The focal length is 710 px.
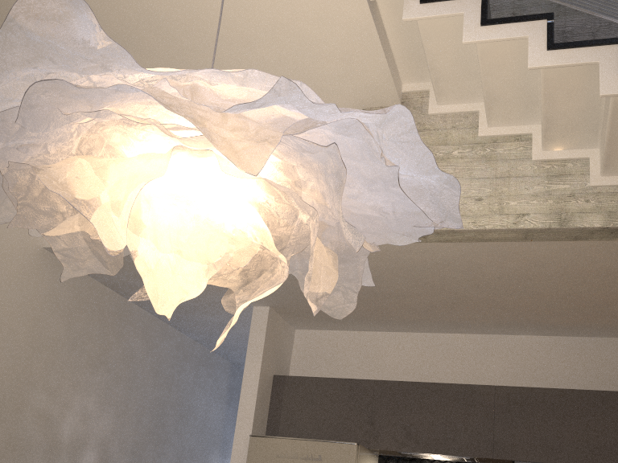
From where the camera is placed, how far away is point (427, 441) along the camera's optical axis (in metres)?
5.11

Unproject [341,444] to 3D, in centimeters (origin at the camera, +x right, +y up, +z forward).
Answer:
(23, -151, 494)

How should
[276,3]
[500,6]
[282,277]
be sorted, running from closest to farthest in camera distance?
[282,277] < [276,3] < [500,6]

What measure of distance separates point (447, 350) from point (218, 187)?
4514 mm

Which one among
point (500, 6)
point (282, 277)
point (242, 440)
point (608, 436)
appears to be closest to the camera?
point (282, 277)

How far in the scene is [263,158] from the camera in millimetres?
1218

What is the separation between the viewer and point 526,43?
3.37 m

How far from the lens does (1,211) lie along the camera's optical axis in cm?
169

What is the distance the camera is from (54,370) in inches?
198

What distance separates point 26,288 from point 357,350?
2.64 m

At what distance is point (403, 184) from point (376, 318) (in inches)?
162

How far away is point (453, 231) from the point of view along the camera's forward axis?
391 centimetres

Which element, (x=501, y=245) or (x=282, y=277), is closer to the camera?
(x=282, y=277)

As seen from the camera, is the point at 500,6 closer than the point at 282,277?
No

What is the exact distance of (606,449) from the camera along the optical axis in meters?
4.73

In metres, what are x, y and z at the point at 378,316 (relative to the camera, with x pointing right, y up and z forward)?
(0.55, -0.67, 5.55)

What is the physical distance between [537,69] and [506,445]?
2716 millimetres

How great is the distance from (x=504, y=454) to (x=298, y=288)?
1871 mm

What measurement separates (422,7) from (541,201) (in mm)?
1192

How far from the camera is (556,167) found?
385 cm

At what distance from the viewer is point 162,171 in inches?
53.3

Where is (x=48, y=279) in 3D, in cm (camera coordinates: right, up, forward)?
(-182, -34, 501)

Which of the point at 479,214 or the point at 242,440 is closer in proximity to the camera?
the point at 479,214
